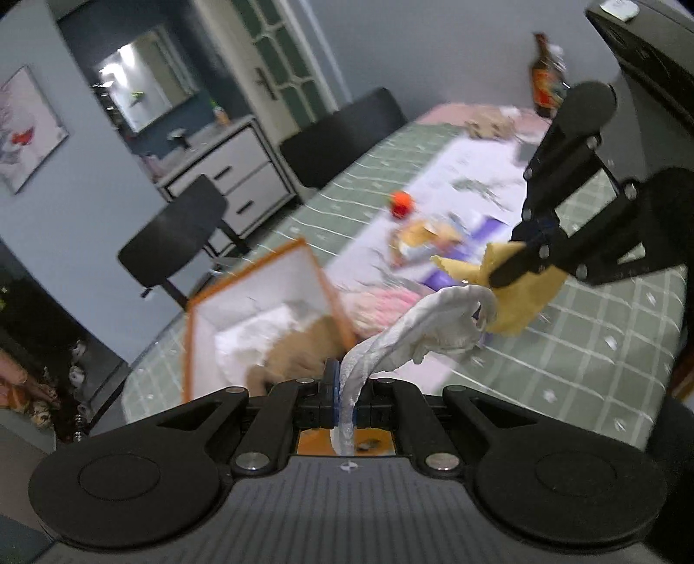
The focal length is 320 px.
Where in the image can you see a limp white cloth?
(416, 334)

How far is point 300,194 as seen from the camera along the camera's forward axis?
220.4 cm

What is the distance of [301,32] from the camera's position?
1026 millimetres

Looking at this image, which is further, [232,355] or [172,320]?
[172,320]

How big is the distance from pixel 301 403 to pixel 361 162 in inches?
31.12

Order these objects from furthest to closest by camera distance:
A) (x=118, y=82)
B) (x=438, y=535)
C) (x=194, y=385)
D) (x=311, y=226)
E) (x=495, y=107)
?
(x=118, y=82), (x=495, y=107), (x=311, y=226), (x=194, y=385), (x=438, y=535)

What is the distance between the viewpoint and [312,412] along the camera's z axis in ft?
0.31

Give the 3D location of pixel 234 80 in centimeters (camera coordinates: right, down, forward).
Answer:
(-72.4, -131.4, 164.5)

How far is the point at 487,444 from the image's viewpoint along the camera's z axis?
6.4cm

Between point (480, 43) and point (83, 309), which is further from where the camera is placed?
point (83, 309)

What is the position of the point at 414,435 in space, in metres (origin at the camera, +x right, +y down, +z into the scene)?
(0.015, 0.035, 0.071)

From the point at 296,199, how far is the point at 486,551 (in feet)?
7.80

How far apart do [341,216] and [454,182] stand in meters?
0.24

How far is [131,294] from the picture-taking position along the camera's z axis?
5.381 ft

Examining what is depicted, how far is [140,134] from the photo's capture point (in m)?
1.70

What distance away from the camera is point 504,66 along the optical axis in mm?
681

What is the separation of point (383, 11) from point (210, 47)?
135.7 centimetres

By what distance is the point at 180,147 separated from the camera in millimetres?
1964
